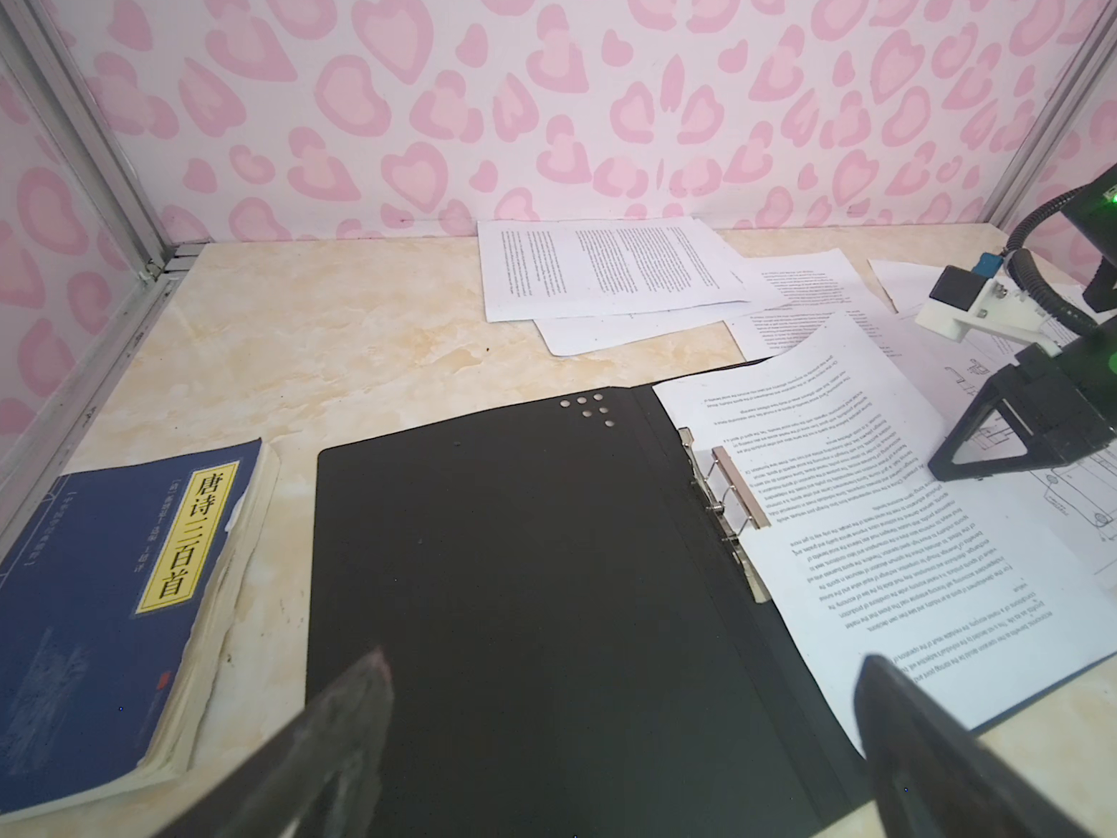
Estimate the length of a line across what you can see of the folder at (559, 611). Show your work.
True size ~ 28.1 cm
Edges: (310, 613), (776, 610)
Size in pixels = sqrt((776 - 310)**2 + (613 - 610)**2) = 466 px
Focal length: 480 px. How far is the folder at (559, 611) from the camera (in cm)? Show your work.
Distance = focal length * true size / size in pixels = 480 * 28.1 / 466 = 28.9 cm
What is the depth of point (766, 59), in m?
0.586
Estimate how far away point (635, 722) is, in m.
0.257
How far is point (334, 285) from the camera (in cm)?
50.2
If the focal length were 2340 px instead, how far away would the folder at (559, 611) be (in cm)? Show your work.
Distance = focal length * true size / size in pixels = 2340 * 28.1 / 466 = 141.1 cm
